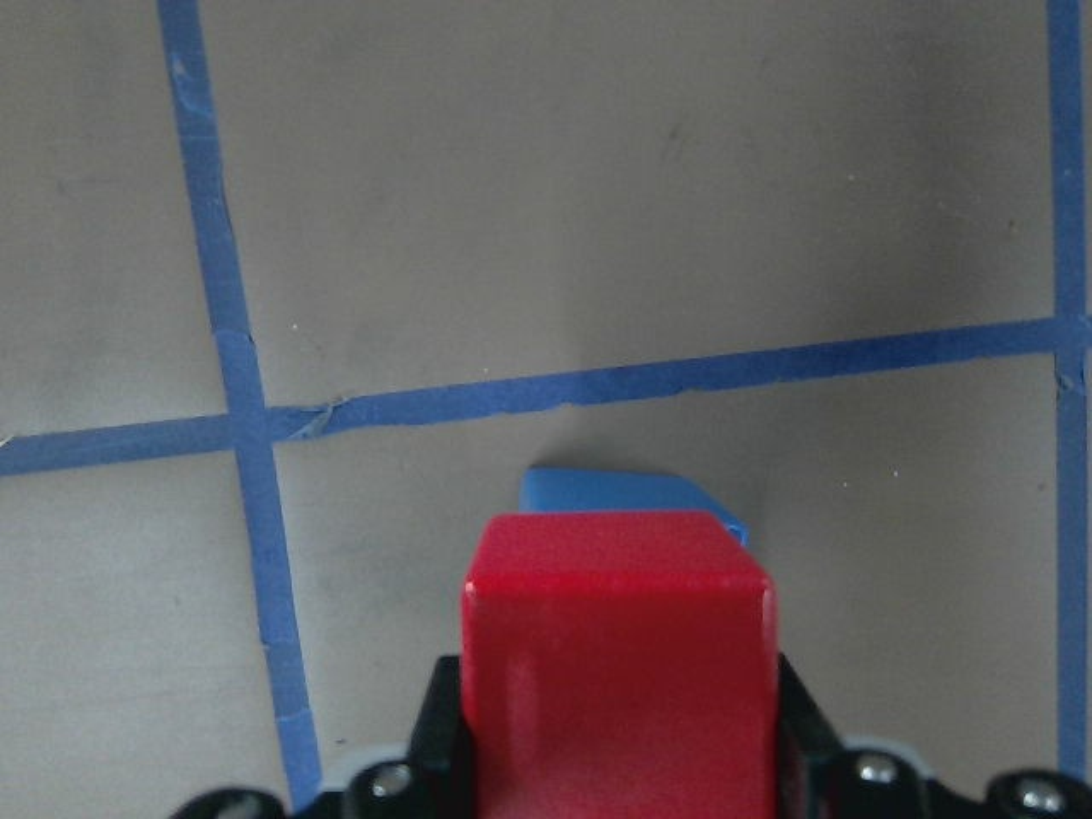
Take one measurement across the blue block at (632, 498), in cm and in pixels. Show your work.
Physical span ≈ 5.9 cm
Edge pixels: (523, 481), (730, 514)
Span in the image = √((730 - 523)² + (514 - 481)²) = 210 px
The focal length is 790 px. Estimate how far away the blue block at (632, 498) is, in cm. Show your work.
Distance from the camera = focal length · physical span / span in the image = 790 · 5.9 / 210 = 22.2 cm
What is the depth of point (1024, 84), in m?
0.218
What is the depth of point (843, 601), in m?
0.235
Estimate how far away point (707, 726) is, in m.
0.123
